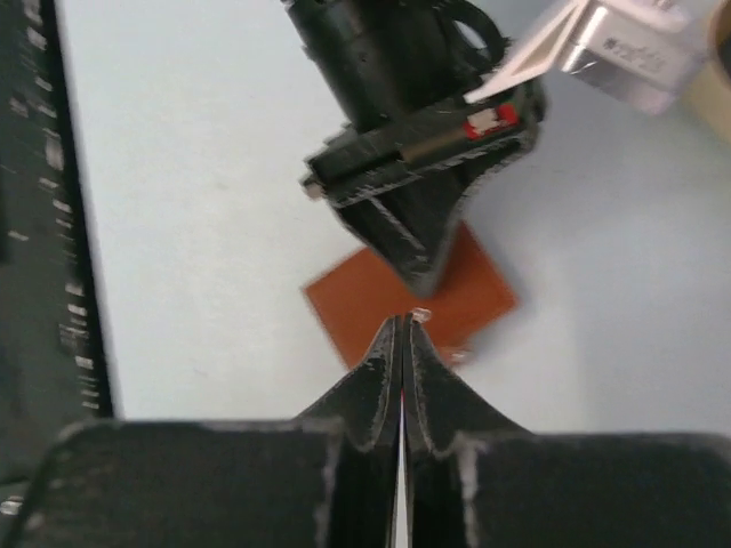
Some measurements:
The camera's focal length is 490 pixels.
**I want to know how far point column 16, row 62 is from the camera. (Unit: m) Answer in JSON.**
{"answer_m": 0.335}

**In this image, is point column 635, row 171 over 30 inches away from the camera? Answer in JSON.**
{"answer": false}

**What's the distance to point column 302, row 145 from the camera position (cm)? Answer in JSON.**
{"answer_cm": 31.5}

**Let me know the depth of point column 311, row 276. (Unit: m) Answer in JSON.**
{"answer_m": 0.311}

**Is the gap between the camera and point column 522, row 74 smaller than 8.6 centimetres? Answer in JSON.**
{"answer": false}

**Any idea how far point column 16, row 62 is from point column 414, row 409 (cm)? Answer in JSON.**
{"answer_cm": 37.8}

